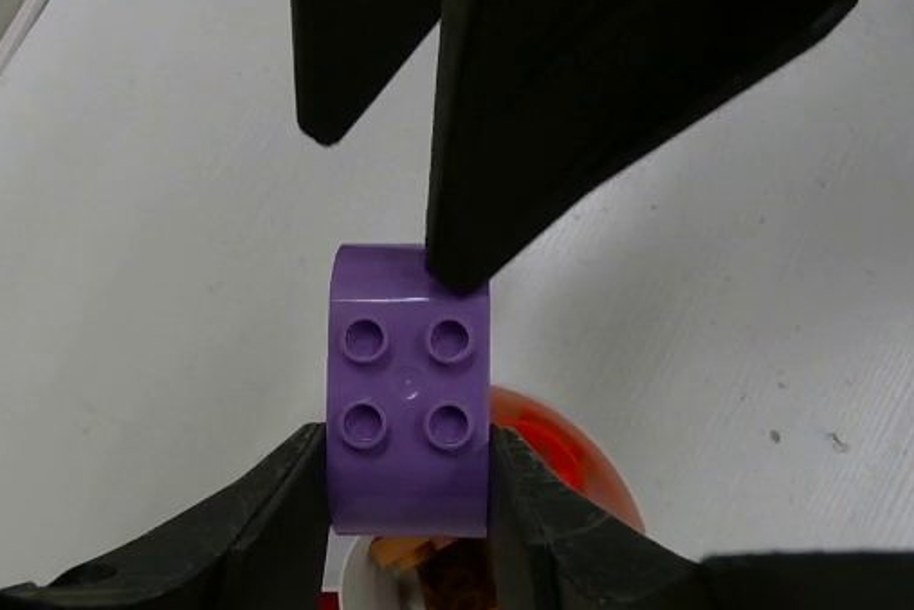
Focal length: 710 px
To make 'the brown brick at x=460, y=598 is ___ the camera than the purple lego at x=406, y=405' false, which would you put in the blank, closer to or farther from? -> closer to
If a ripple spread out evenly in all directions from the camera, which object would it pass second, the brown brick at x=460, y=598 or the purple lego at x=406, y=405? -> the brown brick
